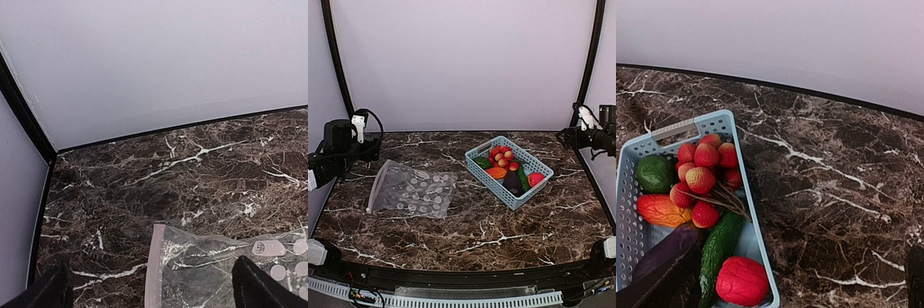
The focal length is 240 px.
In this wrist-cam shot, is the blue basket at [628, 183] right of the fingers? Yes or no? No.
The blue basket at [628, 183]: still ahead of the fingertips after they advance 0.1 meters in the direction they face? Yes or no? Yes.
